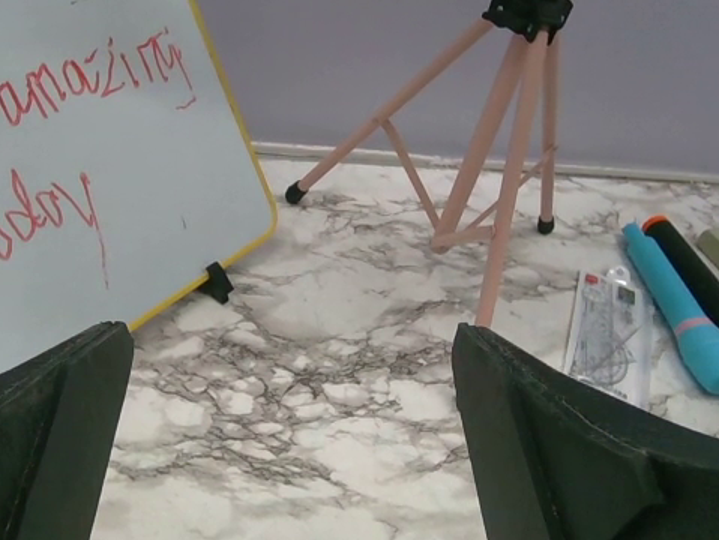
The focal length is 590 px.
(1) How far off is point (131, 110) from whoever took this picture? Answer in millimeters.
Solution: 471 mm
(2) Check which of point (679, 311) and point (119, 357) is farther from the camera.
Solution: point (679, 311)
(3) Depth-wise, how much farther is point (469, 320) than point (74, 116)? Answer in millimeters.
Solution: 161 mm
(4) Note to self: check how much farther point (496, 60) is from the camera than point (132, 138). Answer in millimeters.
Solution: 256 mm
(5) Length of the straight line joining point (679, 311) and point (119, 357)? Answer in millimeters.
Solution: 630 mm
